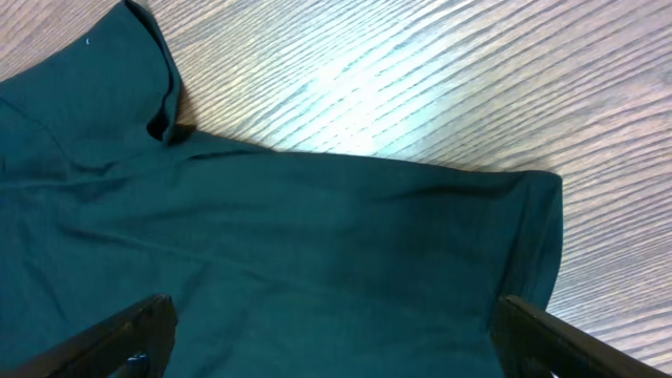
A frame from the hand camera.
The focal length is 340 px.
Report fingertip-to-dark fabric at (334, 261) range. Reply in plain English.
The distance separating the dark fabric at (334, 261) from the fingertips is 21.5 centimeters.
